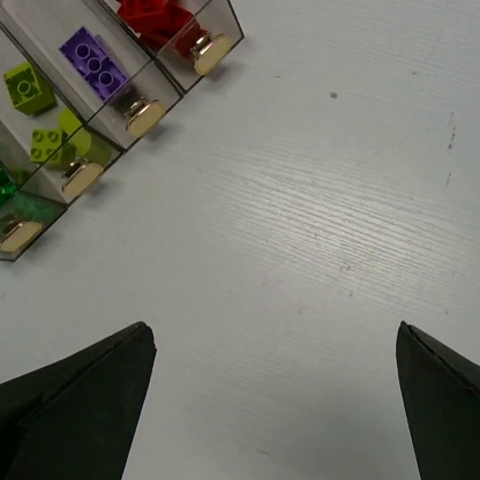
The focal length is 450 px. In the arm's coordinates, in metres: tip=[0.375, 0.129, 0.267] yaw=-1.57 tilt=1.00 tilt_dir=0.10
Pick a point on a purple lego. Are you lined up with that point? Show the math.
Purple lego: pixel (83, 51)
Spot straight below the gripper: (330, 331)
Gap right in the picture ≈ -0.218 m
Gap up in the picture ≈ 0.250 m
Picture right, in the arm's axes = (cos(yaw), sin(yaw)) = (cos(-1.57), sin(-1.57)) = (0.001, -1.000)
Picture up, in the arm's axes = (-sin(yaw), cos(yaw)) = (1.000, 0.001)
Move = gap right × picture right + gap up × picture up = -0.218 × (0.001, -1.000) + 0.250 × (1.000, 0.001) = (0.250, 0.218) m
New position = tip + move = (0.375, 0.129) + (0.250, 0.218) = (0.625, 0.347) m
Length of the move = √(0.250² + 0.218²) = 0.332 m
Lined up (within 0.02 m)? 0.332 ≥ 0.02, so no
